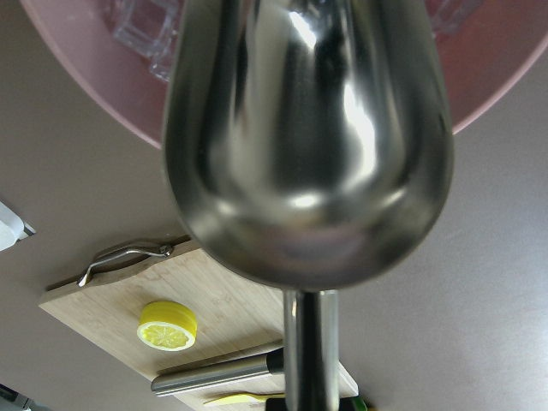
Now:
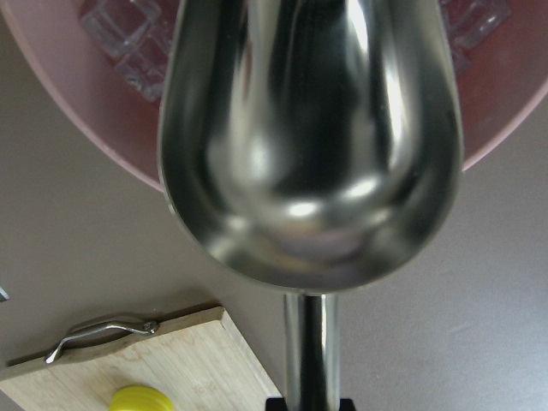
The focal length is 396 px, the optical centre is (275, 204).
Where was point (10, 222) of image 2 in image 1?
[22, 163]
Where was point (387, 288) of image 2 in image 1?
hidden
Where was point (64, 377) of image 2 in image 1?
[97, 297]
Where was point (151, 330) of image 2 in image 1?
[167, 253]
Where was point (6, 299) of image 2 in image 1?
[33, 233]
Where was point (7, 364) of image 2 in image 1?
[46, 289]
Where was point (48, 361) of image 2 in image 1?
[80, 285]
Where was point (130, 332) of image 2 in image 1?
[148, 256]
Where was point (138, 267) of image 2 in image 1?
[146, 197]
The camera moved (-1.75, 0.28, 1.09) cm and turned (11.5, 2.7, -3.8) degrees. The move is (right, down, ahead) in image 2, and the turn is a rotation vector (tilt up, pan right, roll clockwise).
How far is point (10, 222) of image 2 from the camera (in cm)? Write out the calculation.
In image 1: (22, 163)
Lens distortion: small
Corrected for the turn = (22, 163) rotated by (-11.5, -2.7, 3.8) degrees = (-3, 225)
Parallax in x = -3 − 10 = -13 px
Pixels from centre = -3 − 275 = -278 px
Depth = (focal length × move right − pixels from centre × move ahead) ÷ parallax = (396 × (-1.75) − (-278) × 1.09) ÷ (-13) = (-693 − (-303.02)) ÷ (-13) = -389.98 ÷ (-13) = 30.0 cm
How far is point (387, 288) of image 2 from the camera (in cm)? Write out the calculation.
In image 1: hidden, so can't triangulate
Depth by eye ≈ 31.1 cm
